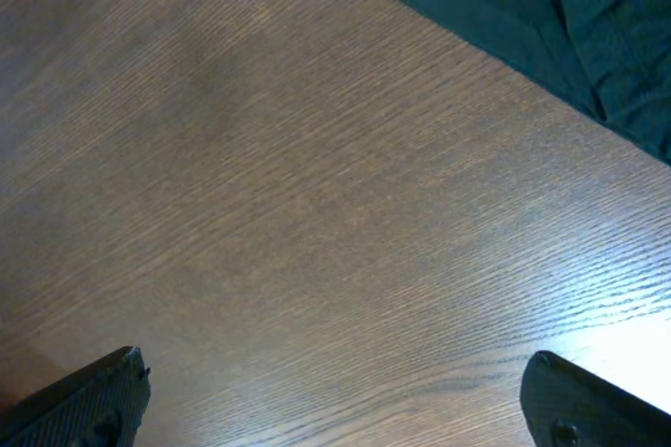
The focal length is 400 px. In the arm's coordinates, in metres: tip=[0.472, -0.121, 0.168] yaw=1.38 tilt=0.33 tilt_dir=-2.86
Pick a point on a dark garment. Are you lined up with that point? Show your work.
Dark garment: at (631, 57)
Where the gripper would land: (377, 239)
Error right in the image ≈ 0.141 m
Error up in the image ≈ 0.110 m
Image right, in the arm's axes = (cos(yaw), sin(yaw)) = (cos(1.38), sin(1.38)) = (0.190, 0.982)
Image up, in the arm's axes = (-sin(yaw), cos(yaw)) = (-0.982, 0.190)
Move = error right × image right + error up × image up = 0.141 × (0.190, 0.982) + 0.110 × (-0.982, 0.190) = (-0.081, 0.159) m
Goal = tip + move = (0.472, -0.121) + (-0.081, 0.159) = (0.391, 0.038) m
Length of the move = √((-0.081)² + 0.159²) = 0.178 m
Lined up (within 0.02 m)? 0.178 ≥ 0.02, so no
